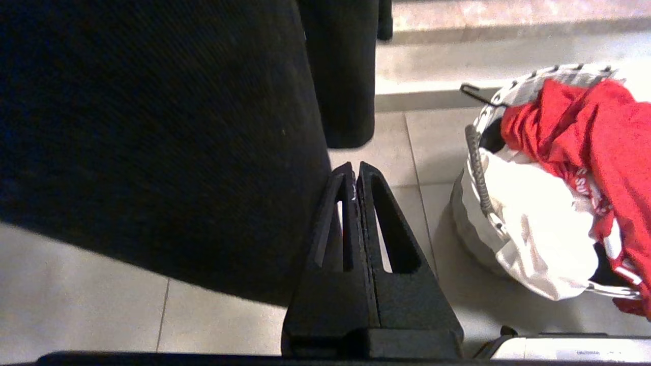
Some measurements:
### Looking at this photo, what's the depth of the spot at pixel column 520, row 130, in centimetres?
50.7 centimetres

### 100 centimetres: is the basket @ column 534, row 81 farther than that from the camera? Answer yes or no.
no

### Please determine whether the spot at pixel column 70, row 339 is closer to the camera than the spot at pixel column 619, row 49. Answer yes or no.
yes

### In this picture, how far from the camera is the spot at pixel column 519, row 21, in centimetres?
71.5 centimetres

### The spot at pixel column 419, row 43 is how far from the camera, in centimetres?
78.1 centimetres

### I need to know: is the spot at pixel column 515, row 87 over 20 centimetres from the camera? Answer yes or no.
yes

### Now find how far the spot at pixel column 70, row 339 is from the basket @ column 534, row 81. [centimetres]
108.2 centimetres

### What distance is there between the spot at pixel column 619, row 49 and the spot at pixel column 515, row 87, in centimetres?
51.6 centimetres

